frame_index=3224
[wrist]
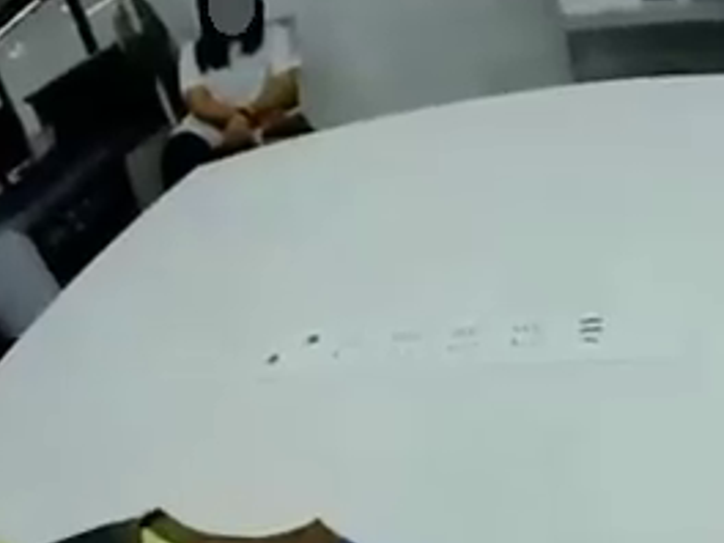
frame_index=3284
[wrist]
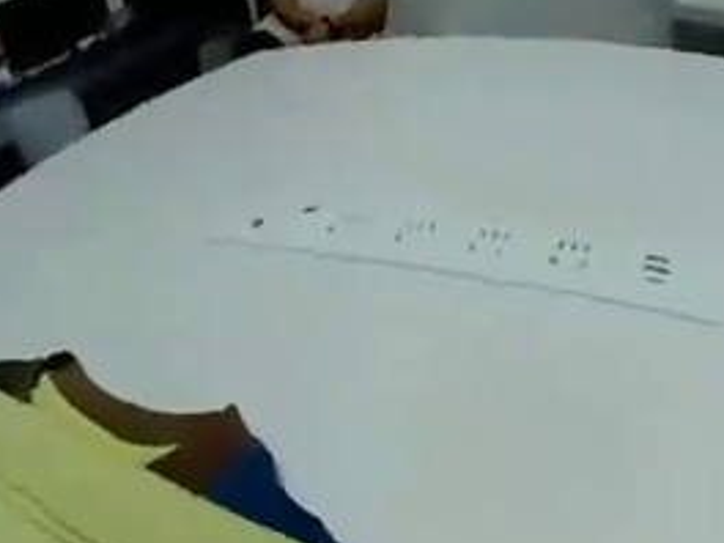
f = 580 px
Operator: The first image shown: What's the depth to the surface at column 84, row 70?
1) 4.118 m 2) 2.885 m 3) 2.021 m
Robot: 2
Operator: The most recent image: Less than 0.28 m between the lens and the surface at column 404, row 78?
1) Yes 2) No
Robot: 2
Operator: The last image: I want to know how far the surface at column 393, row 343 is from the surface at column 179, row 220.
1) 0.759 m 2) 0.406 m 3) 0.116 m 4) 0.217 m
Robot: 4
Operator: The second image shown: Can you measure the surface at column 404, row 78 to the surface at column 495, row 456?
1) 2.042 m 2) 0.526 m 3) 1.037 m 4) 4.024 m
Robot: 2
